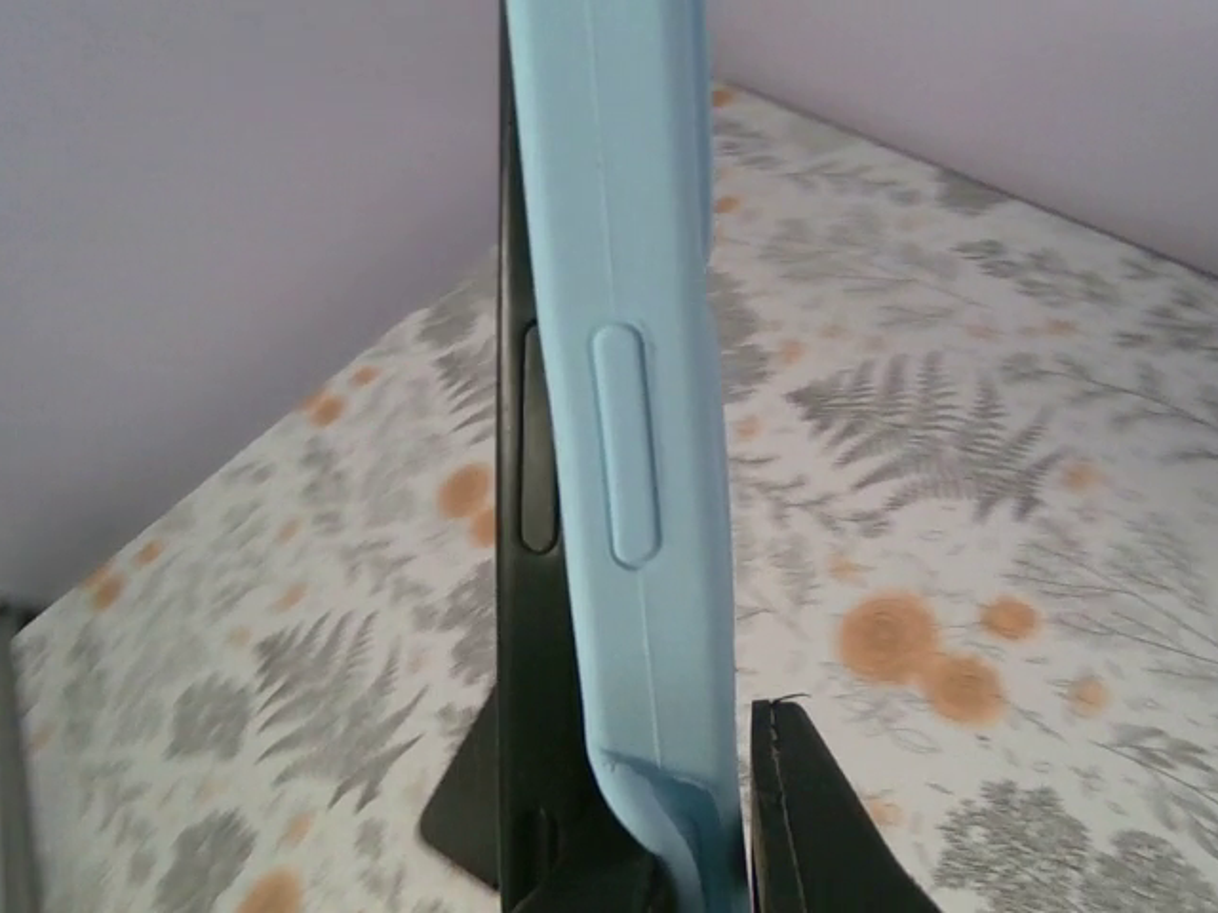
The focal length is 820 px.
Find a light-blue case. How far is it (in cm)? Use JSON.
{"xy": [613, 90], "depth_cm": 5.4}
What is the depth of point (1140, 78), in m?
0.391
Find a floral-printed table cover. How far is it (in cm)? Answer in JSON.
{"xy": [1123, 508], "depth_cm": 37.8}
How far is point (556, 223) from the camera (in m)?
0.055
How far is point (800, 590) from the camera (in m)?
0.410
